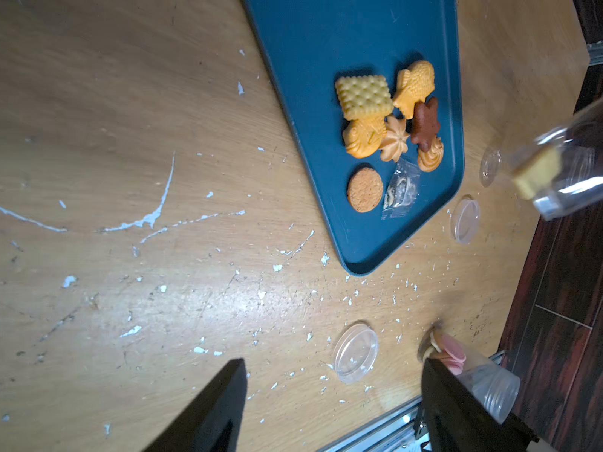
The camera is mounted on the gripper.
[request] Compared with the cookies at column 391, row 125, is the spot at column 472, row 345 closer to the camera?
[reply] No
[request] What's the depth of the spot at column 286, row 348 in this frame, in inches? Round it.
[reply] 10 inches
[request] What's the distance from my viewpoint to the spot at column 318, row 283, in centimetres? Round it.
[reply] 25 centimetres
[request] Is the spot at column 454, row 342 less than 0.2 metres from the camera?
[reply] No
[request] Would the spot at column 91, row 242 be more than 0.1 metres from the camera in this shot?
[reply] Yes
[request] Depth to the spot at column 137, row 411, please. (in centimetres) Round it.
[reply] 20 centimetres
